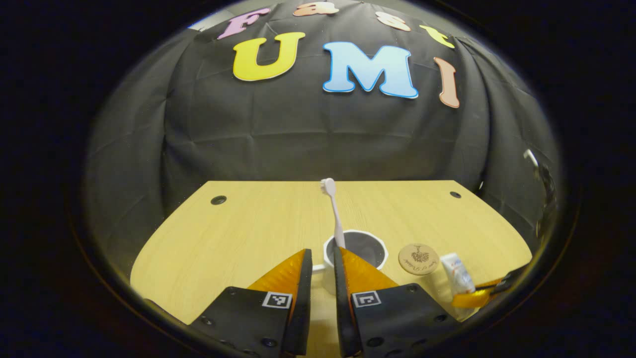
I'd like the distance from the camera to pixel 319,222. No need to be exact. Roughly 37 cm.
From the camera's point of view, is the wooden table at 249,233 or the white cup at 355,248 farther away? Farther: the wooden table
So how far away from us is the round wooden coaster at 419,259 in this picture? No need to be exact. 24 cm from the camera.
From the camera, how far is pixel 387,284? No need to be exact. The camera is 7 cm from pixel 387,284.
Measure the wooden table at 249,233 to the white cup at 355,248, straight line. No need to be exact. 24 cm or so.
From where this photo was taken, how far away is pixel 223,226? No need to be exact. That's 33 cm.
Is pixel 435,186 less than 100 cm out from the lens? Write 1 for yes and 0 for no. 1
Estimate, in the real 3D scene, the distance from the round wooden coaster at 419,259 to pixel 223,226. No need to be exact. Approximately 46 cm.
